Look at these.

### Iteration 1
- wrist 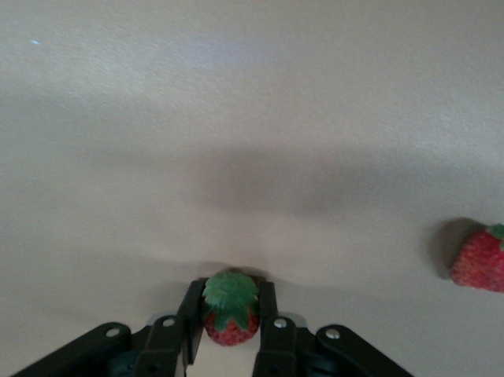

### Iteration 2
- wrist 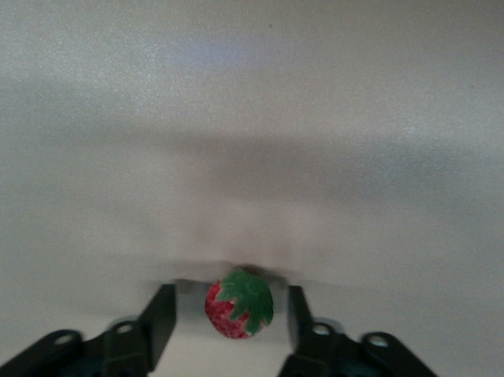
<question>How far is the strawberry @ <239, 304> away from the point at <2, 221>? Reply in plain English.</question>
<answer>My estimate is 12.2 cm.</answer>
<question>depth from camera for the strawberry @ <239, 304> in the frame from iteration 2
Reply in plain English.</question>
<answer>The camera is 13.5 cm from the strawberry @ <239, 304> in the frame from iteration 2.</answer>
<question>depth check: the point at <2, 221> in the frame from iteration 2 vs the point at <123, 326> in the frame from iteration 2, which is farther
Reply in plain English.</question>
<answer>The point at <2, 221> in the frame from iteration 2 is the more distant one.</answer>
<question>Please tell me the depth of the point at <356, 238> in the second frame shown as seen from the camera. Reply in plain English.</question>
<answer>About 15.2 cm.</answer>
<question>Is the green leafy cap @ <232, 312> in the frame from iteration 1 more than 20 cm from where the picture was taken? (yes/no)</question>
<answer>No.</answer>
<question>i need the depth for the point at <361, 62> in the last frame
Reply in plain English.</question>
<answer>Estimated at 13.3 cm.</answer>
